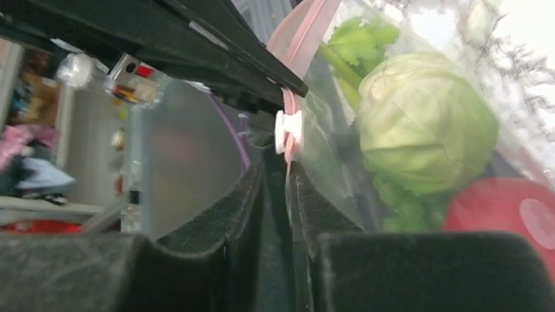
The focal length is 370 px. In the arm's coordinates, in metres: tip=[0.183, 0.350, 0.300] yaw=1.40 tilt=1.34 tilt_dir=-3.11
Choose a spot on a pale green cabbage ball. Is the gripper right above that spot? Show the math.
Pale green cabbage ball: at (428, 131)
Going straight down, the gripper lands at: (481, 226)
Error right in the picture ≈ 0.027 m, ignoring height (the point only appears left of the landing spot because of the viewpoint)
Error up in the picture ≈ 0.039 m
Picture right, in the arm's axes = (cos(yaw), sin(yaw)) = (cos(1.40), sin(1.40)) = (0.170, 0.985)
Picture up, in the arm's axes = (-sin(yaw), cos(yaw)) = (-0.985, 0.170)
Move = error right × picture right + error up × picture up = 0.027 × (0.170, 0.985) + 0.039 × (-0.985, 0.170) = (-0.034, 0.033) m
Target = tip + move = (0.183, 0.350) + (-0.034, 0.033) = (0.149, 0.383) m
Length of the move = √((-0.034)² + 0.033²) = 0.047 m
Lined up (within 0.02 m)? 0.047 ≥ 0.02, so no
